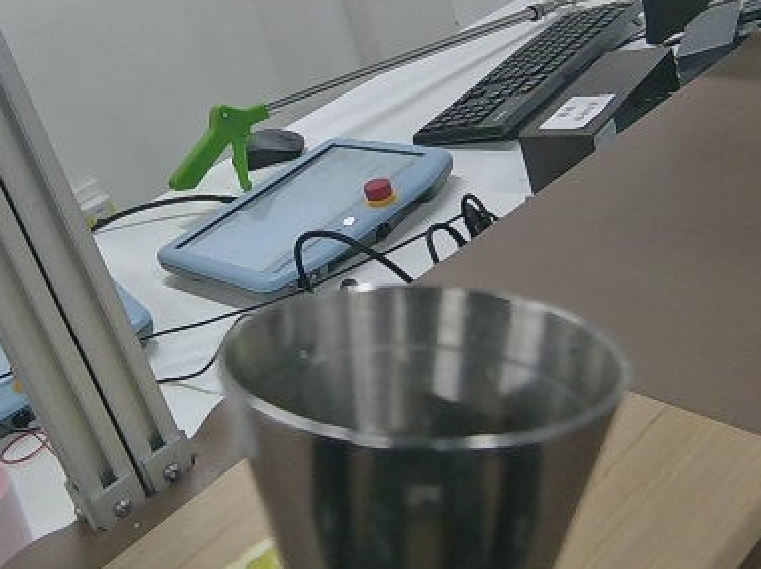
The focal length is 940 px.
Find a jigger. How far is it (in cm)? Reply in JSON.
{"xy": [425, 425], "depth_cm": 12.1}
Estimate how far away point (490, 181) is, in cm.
100.8
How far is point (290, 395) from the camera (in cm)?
11.8
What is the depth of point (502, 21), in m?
1.440
